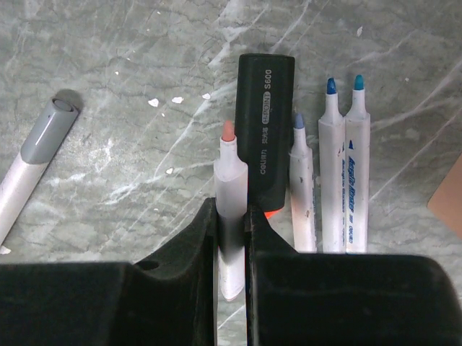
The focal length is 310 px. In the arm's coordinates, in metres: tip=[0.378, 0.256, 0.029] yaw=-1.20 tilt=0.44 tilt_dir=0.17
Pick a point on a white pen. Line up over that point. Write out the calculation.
White pen: at (59, 114)
Where the gripper would land: (234, 190)
Offset right in the picture ≈ -0.076 m
Offset up in the picture ≈ 0.046 m
Picture right, in the arm's axes = (cos(yaw), sin(yaw)) = (cos(-1.20), sin(-1.20)) = (0.362, -0.932)
Picture up, in the arm's axes = (-sin(yaw), cos(yaw)) = (0.932, 0.362)
Move = offset right * picture right + offset up * picture up = -0.076 * (0.362, -0.932) + 0.046 * (0.932, 0.362) = (0.015, 0.087) m
Target = tip + move = (0.378, 0.256) + (0.015, 0.087) = (0.393, 0.343) m
Length of the move = sqrt(0.015^2 + 0.087^2) = 0.088 m
Lined up before moving (within 0.02 m)? 0.088 >= 0.02, so no
